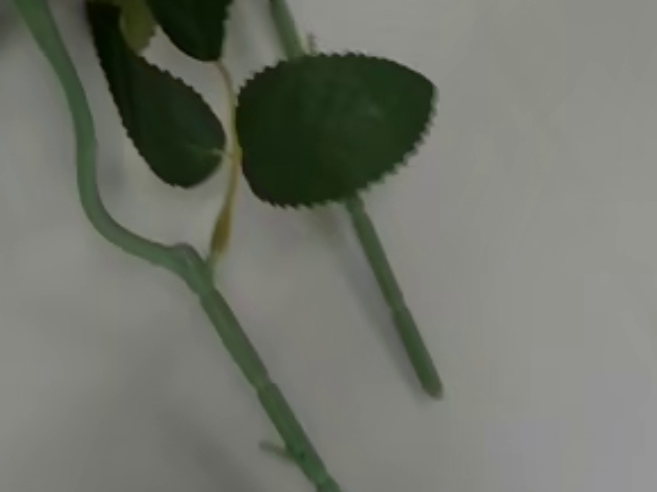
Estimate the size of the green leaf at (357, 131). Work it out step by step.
Actual span ≈ 4.1 cm
Edges: (239, 131), (427, 131)
Apparent span = 427 − 239 = 188 px
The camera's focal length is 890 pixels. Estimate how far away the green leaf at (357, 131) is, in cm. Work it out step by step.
Depth = focal length × actual span / apparent span = 890 × 4.1 / 188 = 19.4 cm
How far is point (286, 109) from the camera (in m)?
0.192
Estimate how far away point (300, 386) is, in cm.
25.2
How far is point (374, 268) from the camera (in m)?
0.266
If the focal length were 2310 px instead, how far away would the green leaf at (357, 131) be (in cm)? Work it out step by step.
Depth = focal length × actual span / apparent span = 2310 × 4.1 / 188 = 50.4 cm
